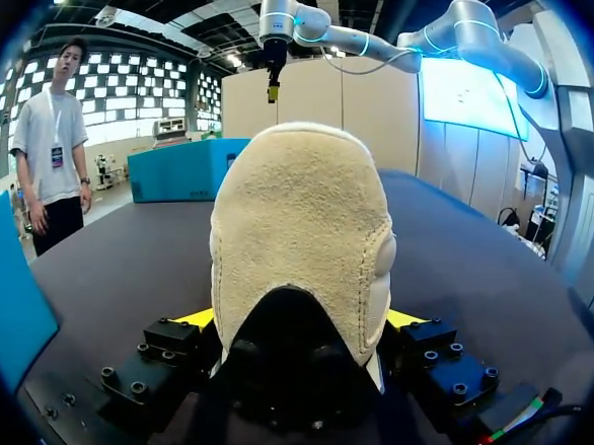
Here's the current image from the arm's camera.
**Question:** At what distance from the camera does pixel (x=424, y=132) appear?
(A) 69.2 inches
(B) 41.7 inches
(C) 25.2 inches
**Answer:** (A)

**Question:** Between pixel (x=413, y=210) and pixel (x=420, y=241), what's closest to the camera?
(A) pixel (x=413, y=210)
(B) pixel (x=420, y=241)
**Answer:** (B)

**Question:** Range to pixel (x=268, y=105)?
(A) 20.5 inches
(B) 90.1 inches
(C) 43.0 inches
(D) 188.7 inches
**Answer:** (B)

